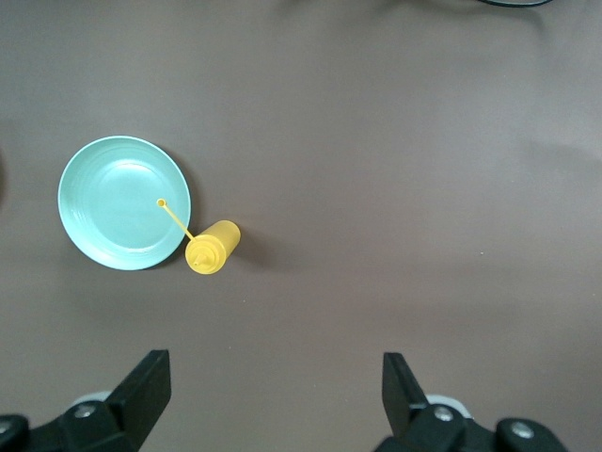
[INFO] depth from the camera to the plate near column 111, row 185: 0.551 m.
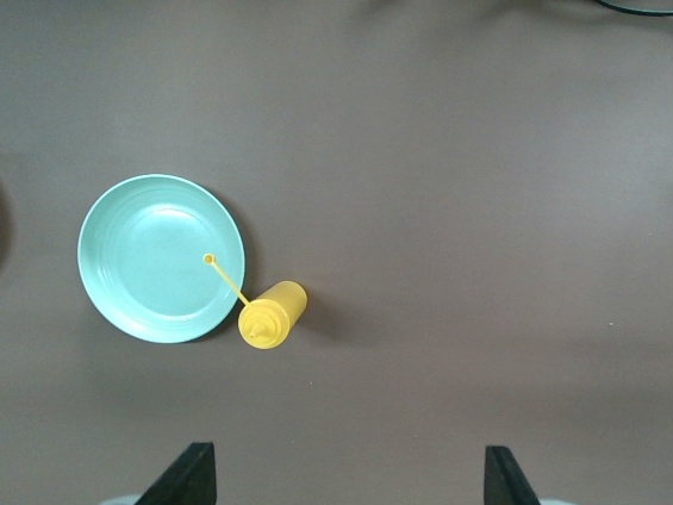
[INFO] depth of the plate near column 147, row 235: 0.554 m.
